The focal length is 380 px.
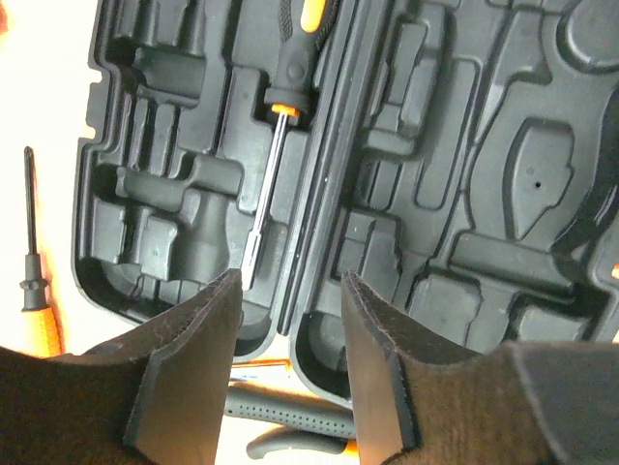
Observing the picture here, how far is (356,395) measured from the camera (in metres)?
0.106

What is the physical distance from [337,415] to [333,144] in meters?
0.164

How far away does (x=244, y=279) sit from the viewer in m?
0.221

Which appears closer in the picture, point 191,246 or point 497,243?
point 497,243

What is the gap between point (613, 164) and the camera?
0.167m

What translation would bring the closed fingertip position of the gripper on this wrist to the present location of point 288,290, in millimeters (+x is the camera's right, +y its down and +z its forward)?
(-4, 14, 64)

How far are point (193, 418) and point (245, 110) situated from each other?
0.541 feet

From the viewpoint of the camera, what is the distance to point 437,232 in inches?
8.05

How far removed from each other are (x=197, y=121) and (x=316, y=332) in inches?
5.60

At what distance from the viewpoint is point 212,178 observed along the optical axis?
23.5 centimetres

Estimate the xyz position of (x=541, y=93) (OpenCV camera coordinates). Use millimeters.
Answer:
(114, -66, 181)

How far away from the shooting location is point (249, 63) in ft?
0.696

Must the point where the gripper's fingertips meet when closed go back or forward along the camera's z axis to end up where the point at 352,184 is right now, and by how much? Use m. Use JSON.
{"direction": "forward", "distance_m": 0.064}

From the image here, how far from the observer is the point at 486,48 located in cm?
18.7

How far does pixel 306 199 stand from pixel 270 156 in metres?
0.031

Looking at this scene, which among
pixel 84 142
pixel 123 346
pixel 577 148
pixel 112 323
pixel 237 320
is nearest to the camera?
pixel 123 346

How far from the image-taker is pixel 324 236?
0.203 m

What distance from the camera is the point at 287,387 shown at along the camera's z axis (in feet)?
0.826

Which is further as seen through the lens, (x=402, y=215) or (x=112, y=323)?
(x=112, y=323)

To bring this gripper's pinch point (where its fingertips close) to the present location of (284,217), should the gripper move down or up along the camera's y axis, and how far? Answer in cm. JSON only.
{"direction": "up", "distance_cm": 2.7}

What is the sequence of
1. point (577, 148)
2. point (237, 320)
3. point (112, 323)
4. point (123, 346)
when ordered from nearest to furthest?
point (123, 346), point (237, 320), point (577, 148), point (112, 323)

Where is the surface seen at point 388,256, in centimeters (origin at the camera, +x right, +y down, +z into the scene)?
(4.4, 1.4, 20.4)

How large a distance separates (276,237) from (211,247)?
0.046 m

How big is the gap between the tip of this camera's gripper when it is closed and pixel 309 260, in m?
0.059

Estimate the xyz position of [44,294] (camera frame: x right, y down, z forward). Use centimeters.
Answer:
(-20.5, 5.0, 29.1)

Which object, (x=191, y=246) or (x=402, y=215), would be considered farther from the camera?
(x=191, y=246)

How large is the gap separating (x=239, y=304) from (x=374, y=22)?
0.148 m
